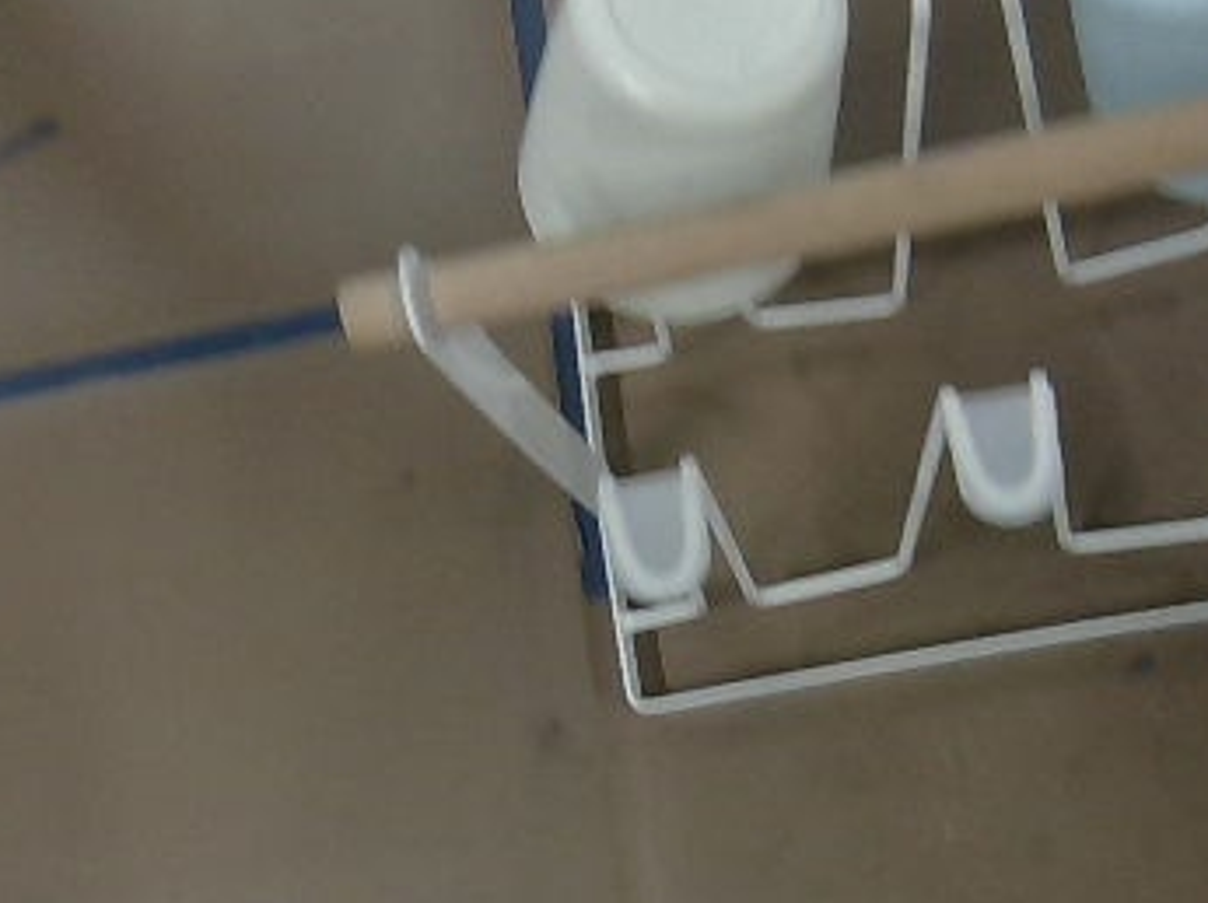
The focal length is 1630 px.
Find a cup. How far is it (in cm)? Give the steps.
Location: (695, 50)
Edges: (544, 56), (842, 56)
Size in pixels = 842 - 544 = 298 px
True size: about 6.6 cm
Depth = focal length * true size / size in pixels = 1630 * 6.6 / 298 = 36.1 cm
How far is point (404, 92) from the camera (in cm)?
48.6
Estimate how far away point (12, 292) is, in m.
0.51
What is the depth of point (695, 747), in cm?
45.7
